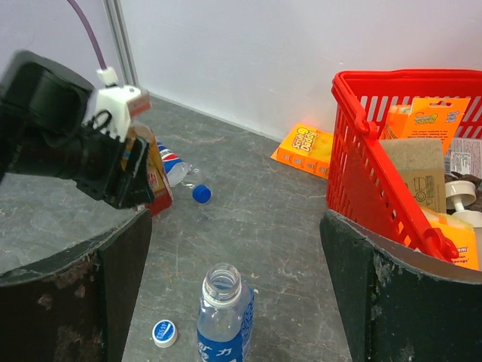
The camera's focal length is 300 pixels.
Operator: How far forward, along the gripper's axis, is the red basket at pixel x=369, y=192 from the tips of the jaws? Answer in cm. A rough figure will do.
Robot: 12 cm
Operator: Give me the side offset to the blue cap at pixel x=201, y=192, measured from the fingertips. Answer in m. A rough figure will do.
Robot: left: 0.06 m
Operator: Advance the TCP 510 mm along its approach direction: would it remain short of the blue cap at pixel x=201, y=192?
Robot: no
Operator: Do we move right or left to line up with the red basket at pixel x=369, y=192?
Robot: right
